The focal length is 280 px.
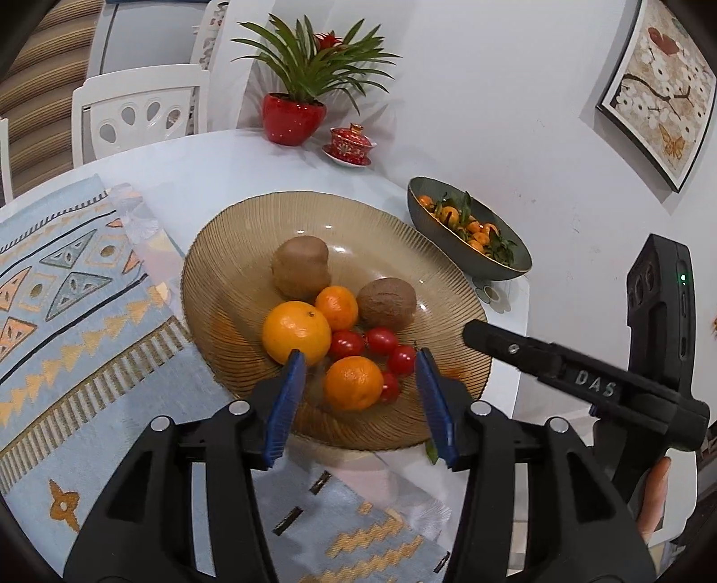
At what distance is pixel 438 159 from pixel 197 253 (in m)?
0.547

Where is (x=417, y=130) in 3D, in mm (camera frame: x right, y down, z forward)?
(135, -357, 548)

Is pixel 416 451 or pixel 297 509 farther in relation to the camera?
pixel 416 451

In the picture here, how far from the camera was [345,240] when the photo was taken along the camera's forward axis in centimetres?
32.1

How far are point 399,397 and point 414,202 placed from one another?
291mm

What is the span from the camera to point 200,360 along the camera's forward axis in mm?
180

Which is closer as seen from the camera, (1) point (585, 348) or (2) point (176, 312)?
(2) point (176, 312)

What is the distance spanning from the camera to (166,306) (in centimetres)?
19.6

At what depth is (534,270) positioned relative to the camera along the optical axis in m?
0.542

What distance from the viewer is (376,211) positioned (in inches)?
12.73

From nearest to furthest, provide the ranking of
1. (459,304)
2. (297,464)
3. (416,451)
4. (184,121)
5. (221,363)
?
(297,464), (221,363), (416,451), (459,304), (184,121)

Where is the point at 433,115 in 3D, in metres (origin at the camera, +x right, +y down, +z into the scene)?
(0.166, -0.382, 0.514)

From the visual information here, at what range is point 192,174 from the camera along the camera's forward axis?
366 millimetres

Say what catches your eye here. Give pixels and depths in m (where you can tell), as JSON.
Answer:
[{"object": "small mandarin", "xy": [336, 307], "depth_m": 0.245}, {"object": "red plant pot", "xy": [291, 119], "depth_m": 0.515}, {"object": "red lidded cup", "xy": [352, 143], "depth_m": 0.535}, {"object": "patterned blue mat", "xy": [67, 268]}, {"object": "amber ribbed glass plate", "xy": [223, 250]}]

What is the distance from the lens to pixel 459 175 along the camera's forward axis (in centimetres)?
55.1

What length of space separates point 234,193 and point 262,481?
37.4 cm

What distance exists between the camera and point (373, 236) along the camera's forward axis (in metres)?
0.326

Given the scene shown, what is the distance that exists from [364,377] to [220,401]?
105 millimetres
